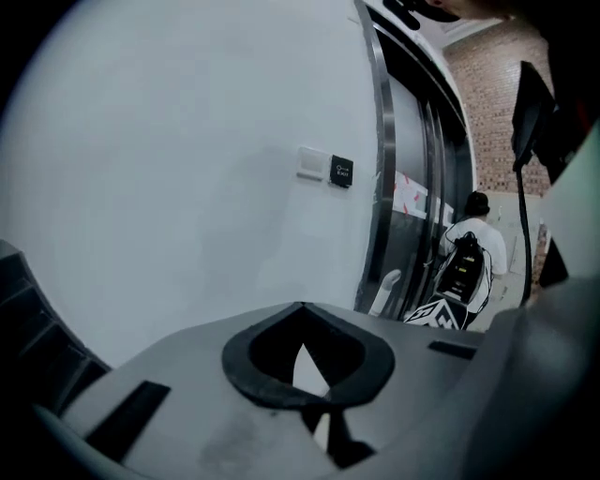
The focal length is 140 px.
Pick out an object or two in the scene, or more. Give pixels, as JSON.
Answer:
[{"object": "backpack", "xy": [466, 263]}]

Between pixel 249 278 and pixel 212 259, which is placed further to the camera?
pixel 249 278

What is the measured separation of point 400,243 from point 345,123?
847 mm

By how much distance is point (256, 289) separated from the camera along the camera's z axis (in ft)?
1.318

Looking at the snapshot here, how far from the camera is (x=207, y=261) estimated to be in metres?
0.343

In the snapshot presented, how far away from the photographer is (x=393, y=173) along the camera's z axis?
45.9cm

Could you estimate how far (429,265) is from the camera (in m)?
1.028

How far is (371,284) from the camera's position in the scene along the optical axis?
0.521m

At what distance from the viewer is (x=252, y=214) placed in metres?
0.365

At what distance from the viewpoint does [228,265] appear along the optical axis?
0.364 meters

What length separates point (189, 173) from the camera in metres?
0.291

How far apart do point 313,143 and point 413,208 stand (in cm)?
94.5

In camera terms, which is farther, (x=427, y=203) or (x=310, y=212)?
(x=427, y=203)

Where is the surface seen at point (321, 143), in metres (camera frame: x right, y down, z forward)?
(0.065, -0.294, 0.389)

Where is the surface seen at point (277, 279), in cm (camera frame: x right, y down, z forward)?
(-6.8, 12.7, 42.0)

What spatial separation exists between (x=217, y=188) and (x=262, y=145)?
0.554ft

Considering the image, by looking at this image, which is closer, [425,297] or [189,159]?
[189,159]

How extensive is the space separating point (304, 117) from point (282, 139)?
10.8cm
